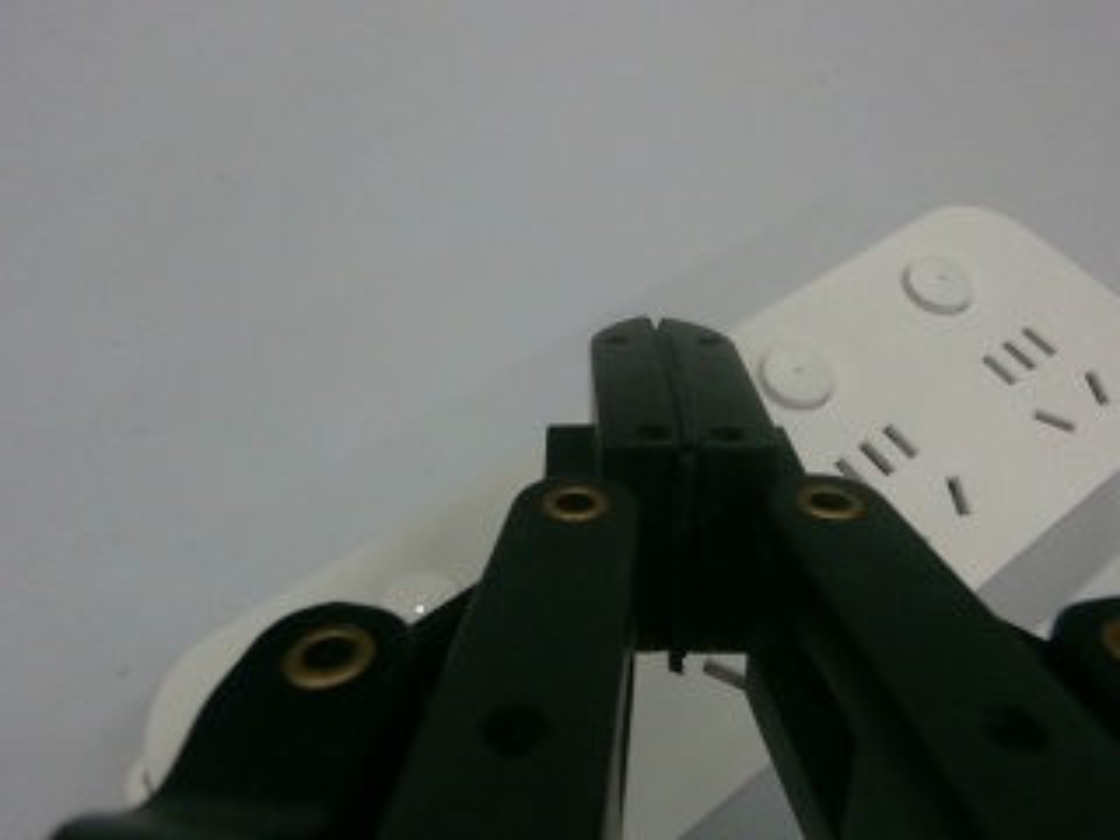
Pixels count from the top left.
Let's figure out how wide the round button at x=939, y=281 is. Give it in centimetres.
1.5 cm.

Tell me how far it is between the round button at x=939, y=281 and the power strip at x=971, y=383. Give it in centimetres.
2.5 cm.

